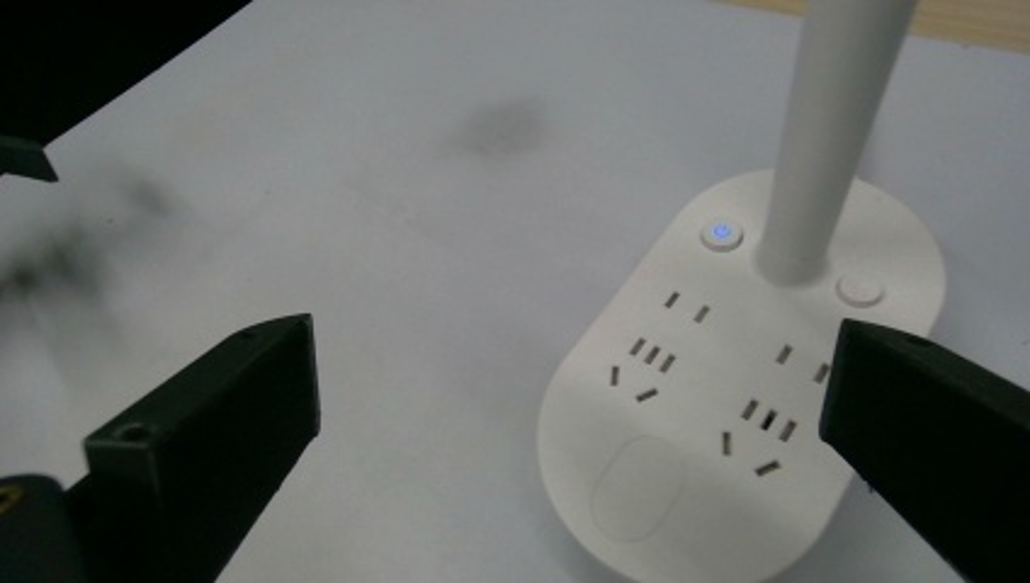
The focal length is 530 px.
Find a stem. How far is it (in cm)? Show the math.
Pixel: (834, 134)
Endpoints: (786, 121), (864, 148)
Span in pixels = √((864 − 786)² + (148 − 121)²) = 83 px
Real span ≈ 2.2 cm
Depth = focal length × real span ÷ span in pixels = 530 × 2.2 ÷ 83 = 14.0 cm
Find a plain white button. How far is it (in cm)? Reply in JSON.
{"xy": [863, 290], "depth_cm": 18.2}
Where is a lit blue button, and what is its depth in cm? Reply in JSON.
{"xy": [722, 231], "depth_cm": 21.1}
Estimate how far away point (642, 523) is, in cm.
16.4
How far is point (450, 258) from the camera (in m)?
0.286
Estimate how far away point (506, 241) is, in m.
0.281
